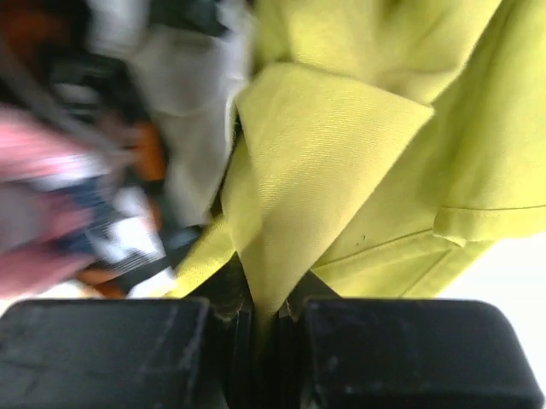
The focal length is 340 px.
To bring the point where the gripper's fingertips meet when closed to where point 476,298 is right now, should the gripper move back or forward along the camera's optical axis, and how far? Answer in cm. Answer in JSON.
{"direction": "forward", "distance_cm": 2.3}

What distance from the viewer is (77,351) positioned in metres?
0.031

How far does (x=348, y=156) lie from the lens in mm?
105

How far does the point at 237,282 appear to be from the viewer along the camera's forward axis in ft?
0.301

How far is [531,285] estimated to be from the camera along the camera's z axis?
0.532 ft

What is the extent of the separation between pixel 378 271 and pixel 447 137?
0.230ft

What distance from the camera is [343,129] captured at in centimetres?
10.4

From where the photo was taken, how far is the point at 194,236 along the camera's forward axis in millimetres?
151

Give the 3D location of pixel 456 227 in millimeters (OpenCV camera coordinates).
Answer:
(73, 10, 134)

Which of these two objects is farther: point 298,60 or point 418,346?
point 298,60

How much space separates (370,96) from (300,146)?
2.7cm

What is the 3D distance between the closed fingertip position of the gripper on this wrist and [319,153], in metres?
0.059

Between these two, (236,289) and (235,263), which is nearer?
(236,289)

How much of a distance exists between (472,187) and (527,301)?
8.0cm

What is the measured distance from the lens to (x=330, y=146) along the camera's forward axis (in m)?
0.104

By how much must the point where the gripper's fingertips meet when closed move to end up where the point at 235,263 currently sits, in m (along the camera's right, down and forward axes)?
(-0.010, 0.001, -0.042)

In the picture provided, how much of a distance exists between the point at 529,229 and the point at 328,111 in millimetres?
90

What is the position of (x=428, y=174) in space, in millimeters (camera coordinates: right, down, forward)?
(69, -13, 149)

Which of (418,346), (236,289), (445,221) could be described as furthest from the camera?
(445,221)

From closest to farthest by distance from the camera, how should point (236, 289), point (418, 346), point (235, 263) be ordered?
point (418, 346), point (236, 289), point (235, 263)

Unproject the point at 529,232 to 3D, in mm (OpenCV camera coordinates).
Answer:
(96, 11, 124)

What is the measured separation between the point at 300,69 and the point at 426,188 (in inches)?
3.30

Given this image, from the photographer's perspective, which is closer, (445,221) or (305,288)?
(305,288)

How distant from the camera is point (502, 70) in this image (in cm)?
11.7

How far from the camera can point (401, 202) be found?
15.5 centimetres

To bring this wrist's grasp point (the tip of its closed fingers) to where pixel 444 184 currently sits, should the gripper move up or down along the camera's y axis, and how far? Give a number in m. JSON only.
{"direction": "up", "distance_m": 0.027}
